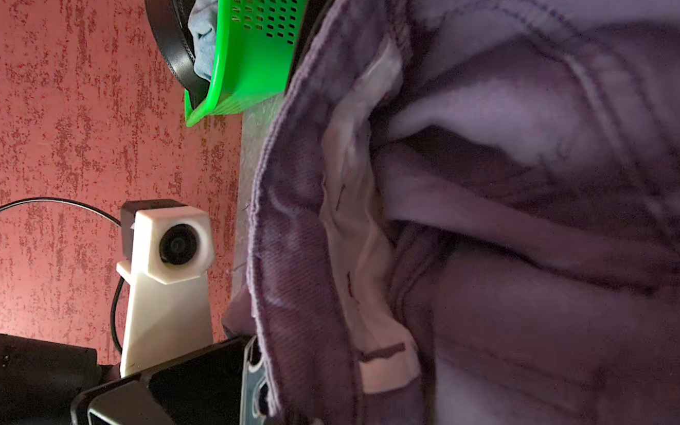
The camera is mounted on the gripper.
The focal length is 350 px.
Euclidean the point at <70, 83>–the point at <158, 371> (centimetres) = 64.9
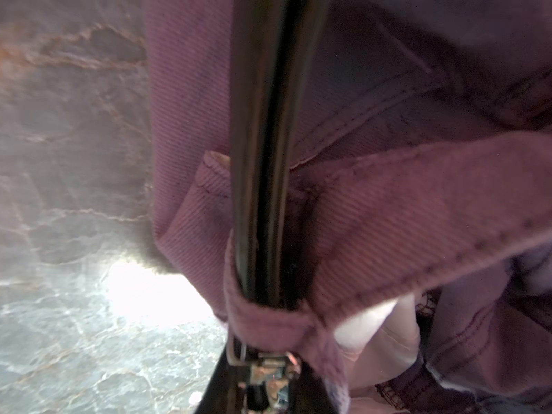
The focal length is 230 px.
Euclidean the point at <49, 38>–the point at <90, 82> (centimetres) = 1.4
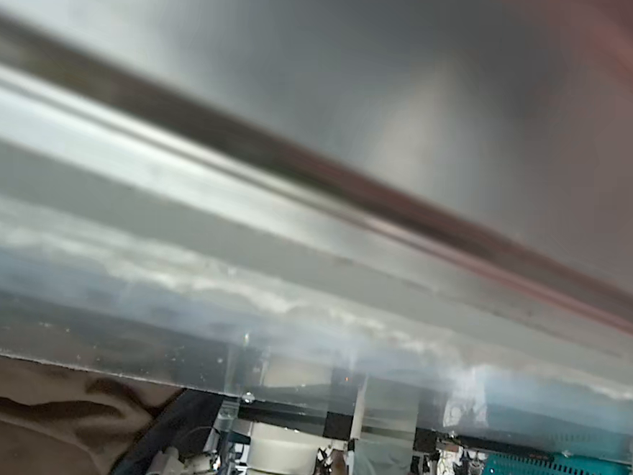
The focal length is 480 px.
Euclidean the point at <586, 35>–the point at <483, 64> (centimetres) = 1.0
